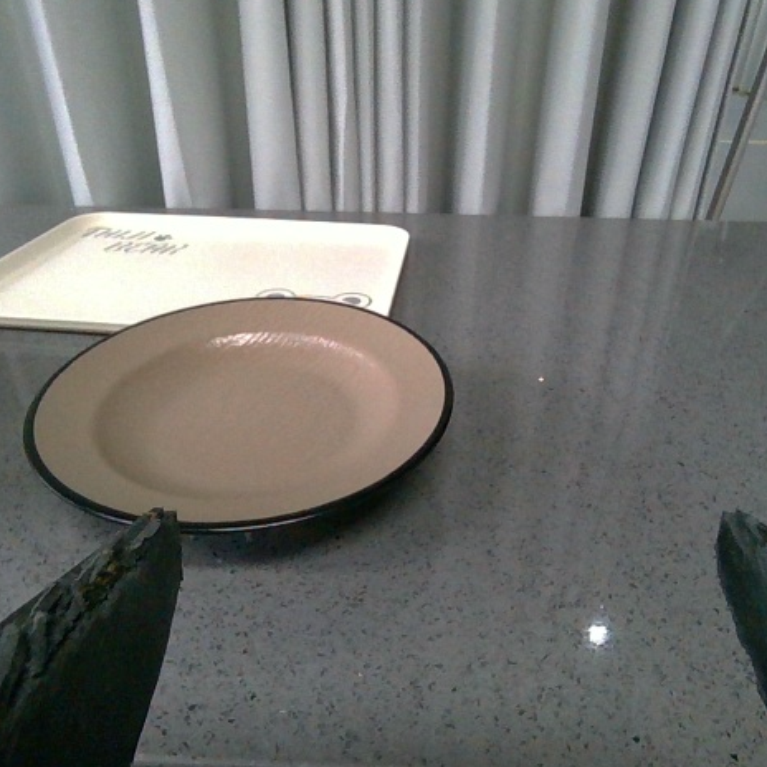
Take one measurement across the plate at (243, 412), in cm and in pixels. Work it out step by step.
Actual span ≈ 21.6 cm
Edge pixels: (27, 412), (450, 417)
Span in pixels = √((450 − 27)² + (417 − 412)²) = 423 px
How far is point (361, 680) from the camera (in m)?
0.26
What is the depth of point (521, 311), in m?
0.55
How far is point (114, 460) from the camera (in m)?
0.34
